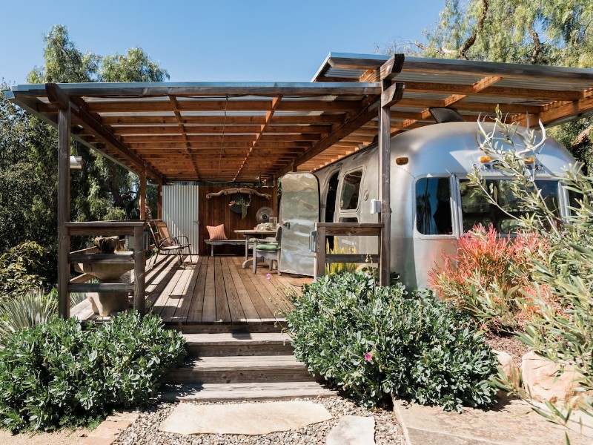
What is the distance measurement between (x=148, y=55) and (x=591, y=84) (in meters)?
15.1

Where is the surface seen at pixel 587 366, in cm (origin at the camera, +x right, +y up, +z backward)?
(93, -46, -143)

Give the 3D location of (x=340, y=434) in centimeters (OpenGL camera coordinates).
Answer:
(32, -151, -320)

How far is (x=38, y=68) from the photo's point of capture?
15672 mm

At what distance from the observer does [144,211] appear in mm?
10336

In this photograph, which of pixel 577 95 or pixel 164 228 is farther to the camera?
pixel 164 228

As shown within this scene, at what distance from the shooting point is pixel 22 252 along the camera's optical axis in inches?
367

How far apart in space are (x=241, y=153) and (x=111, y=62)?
9.34 metres

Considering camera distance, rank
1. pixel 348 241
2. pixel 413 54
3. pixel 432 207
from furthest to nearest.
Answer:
pixel 413 54 > pixel 348 241 > pixel 432 207

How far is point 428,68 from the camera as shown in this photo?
4637mm

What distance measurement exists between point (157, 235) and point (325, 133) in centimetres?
524

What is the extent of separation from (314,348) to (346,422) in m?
0.79

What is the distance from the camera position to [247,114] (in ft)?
20.6

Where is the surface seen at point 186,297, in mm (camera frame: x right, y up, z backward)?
(-1479, -1001, -6016)

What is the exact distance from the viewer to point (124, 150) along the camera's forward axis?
305 inches

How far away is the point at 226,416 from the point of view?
3512 mm

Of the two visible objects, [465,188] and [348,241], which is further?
[348,241]

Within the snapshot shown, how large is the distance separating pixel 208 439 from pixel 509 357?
101 inches

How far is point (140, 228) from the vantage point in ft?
14.9

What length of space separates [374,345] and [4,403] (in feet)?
9.79

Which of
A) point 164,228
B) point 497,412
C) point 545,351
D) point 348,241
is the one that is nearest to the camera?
point 545,351

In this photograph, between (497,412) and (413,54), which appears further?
(413,54)

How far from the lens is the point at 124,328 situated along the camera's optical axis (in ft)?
13.3
